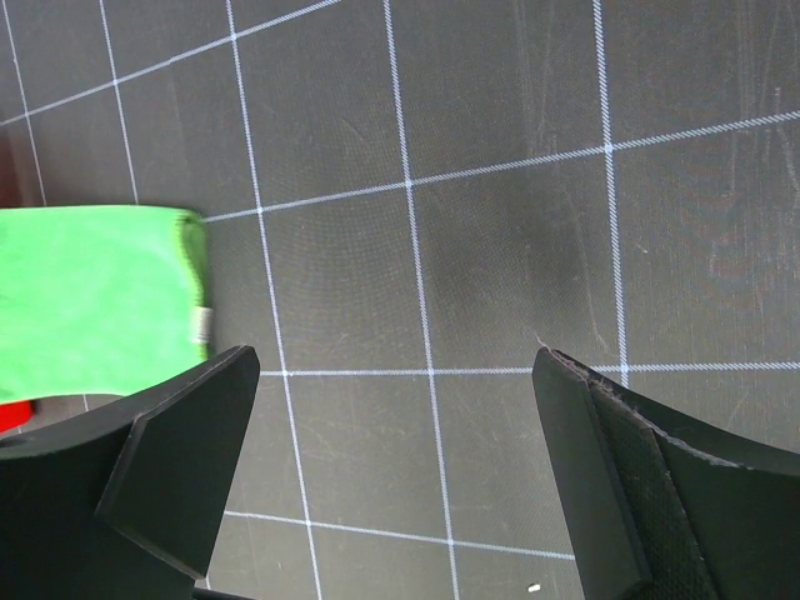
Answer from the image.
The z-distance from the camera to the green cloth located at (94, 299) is 377mm.
